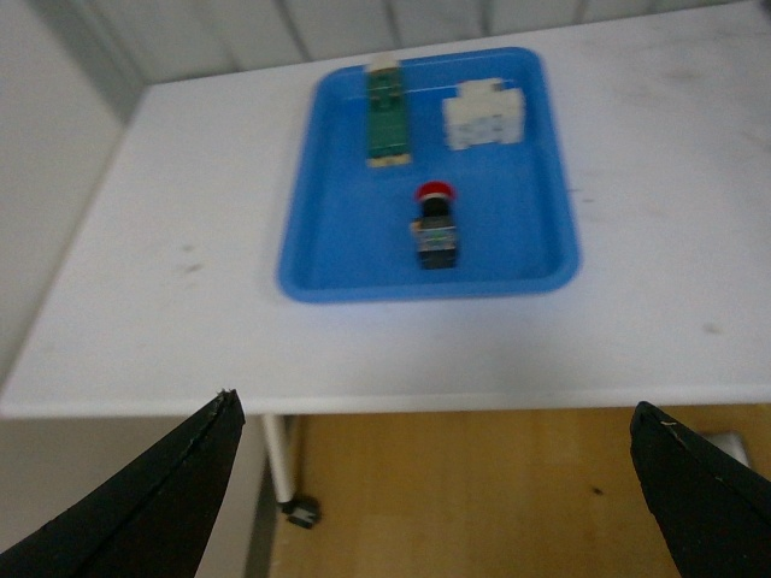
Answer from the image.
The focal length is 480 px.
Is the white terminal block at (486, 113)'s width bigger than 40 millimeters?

Yep.

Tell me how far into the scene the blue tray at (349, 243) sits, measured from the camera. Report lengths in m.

0.471 meters or so.

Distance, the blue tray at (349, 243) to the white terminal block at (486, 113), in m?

Close to 0.188 meters.

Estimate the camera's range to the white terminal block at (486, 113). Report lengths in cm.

Around 47.7 centimeters.

